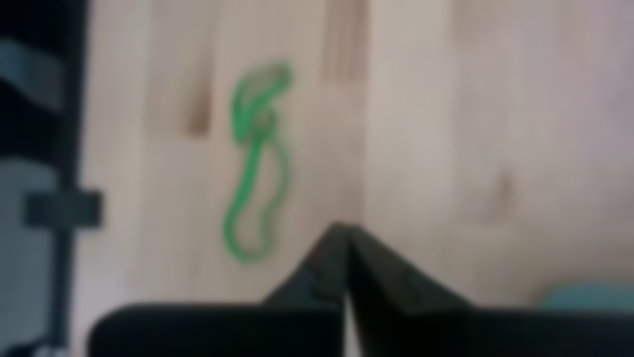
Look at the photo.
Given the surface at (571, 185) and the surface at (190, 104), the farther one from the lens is the surface at (190, 104).
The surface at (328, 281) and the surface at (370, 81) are 13.8 cm apart.
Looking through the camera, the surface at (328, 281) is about 6.6 cm away.
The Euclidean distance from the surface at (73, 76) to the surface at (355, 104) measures 18.9 cm.
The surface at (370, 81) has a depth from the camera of 17.9 cm.
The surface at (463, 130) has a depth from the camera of 16.9 cm.
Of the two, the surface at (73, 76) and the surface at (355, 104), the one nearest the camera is the surface at (355, 104).
